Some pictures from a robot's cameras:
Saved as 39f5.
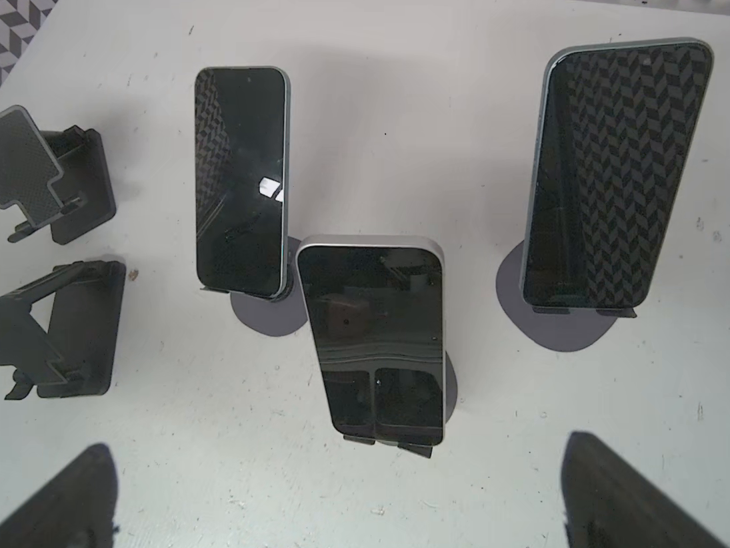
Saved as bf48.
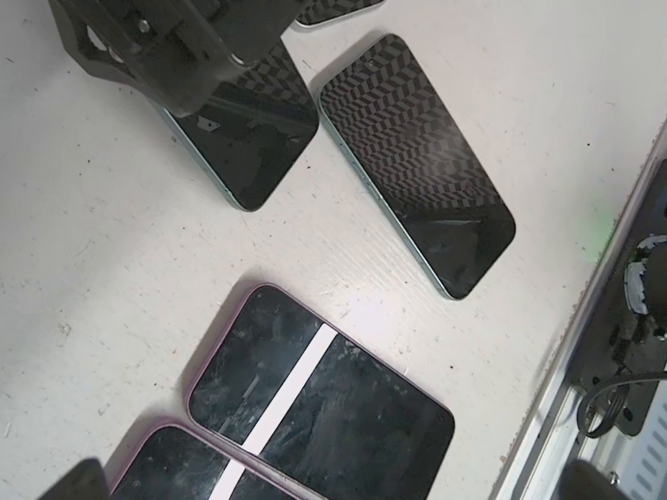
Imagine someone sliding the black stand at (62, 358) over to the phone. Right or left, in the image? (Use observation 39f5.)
right
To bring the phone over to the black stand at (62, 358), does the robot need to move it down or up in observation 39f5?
down
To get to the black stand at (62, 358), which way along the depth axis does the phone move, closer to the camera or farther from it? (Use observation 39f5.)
farther
